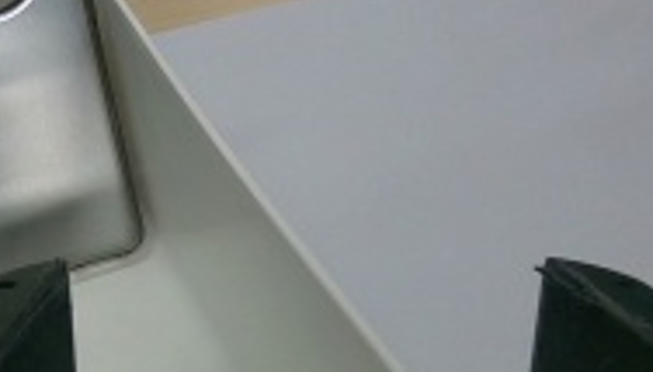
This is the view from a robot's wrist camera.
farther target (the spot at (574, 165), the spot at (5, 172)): spot at (574, 165)
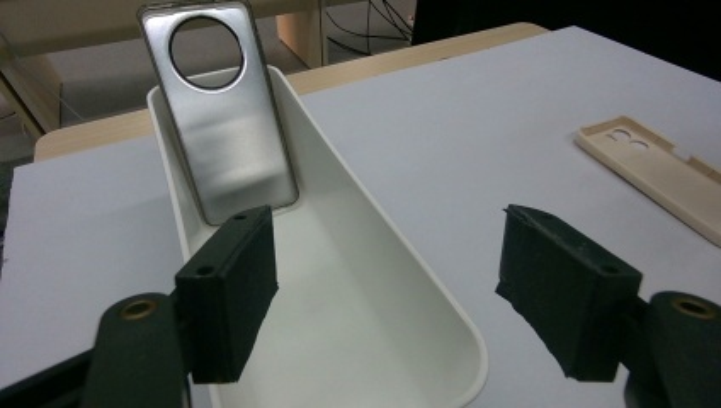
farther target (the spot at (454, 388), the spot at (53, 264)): spot at (53, 264)
